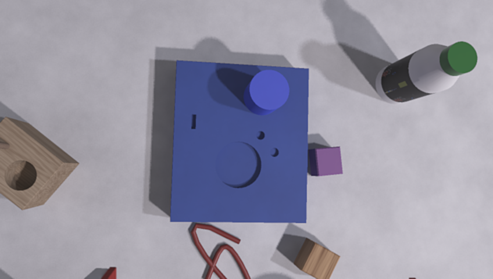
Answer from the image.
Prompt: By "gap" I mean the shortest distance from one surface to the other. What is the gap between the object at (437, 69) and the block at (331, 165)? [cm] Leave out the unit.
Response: 8.8

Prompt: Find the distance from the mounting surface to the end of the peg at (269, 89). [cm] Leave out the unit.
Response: 4.4

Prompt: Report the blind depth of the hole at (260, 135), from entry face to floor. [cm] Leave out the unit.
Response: 0.6

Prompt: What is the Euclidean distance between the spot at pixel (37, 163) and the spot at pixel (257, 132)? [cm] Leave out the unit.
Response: 22.1

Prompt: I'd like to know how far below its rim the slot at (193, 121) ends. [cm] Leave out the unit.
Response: 0.5

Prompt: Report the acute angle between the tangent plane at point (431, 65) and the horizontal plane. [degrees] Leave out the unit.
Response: 66

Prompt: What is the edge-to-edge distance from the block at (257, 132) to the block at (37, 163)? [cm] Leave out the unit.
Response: 10.1

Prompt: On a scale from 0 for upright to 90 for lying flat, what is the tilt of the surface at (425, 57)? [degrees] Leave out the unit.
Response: 24

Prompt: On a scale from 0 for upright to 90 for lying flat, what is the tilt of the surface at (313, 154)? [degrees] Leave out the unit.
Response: 1

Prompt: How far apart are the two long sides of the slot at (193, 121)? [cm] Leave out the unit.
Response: 0.5

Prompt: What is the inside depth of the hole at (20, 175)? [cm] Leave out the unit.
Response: 2.3

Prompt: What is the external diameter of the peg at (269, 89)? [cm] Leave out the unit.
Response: 4.0

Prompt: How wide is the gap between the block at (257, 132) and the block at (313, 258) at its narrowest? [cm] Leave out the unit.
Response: 2.3

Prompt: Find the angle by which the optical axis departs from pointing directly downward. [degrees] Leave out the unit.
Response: 9

